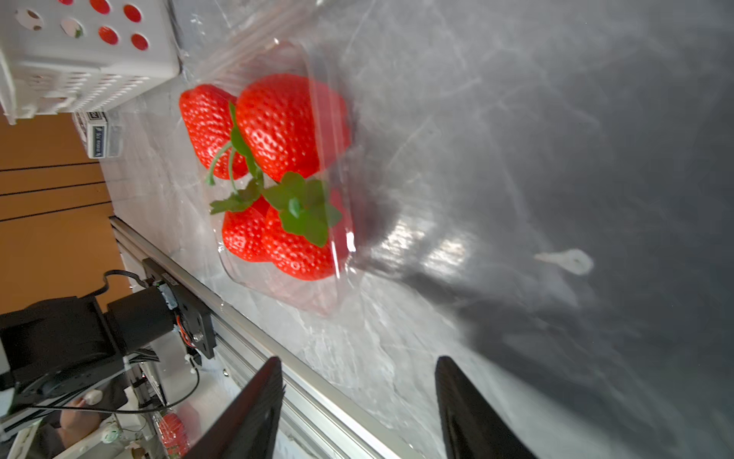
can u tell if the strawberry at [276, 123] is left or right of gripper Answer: left
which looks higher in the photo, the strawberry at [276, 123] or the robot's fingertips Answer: the strawberry at [276, 123]
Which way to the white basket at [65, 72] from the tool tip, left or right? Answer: left
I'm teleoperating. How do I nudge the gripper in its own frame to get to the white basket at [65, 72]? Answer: left by 6.9 inches; up by 3.7 inches; forward by 4.3 inches
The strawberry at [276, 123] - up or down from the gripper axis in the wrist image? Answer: up
